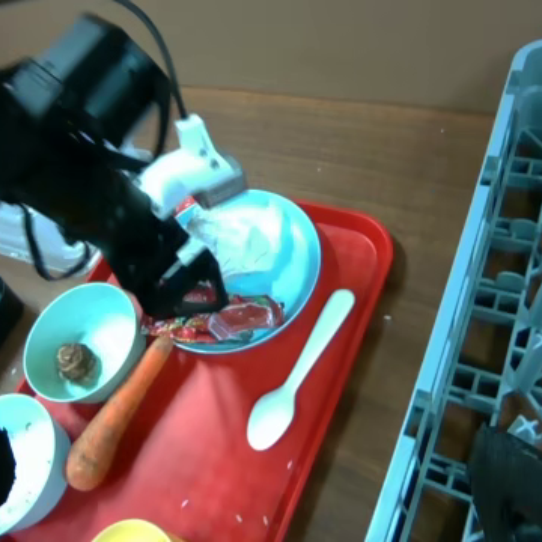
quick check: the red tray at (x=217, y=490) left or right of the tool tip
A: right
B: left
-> B
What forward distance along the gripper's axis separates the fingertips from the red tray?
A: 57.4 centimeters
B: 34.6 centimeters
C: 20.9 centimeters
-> C
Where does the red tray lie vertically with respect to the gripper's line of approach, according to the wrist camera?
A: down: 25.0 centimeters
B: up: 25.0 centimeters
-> A
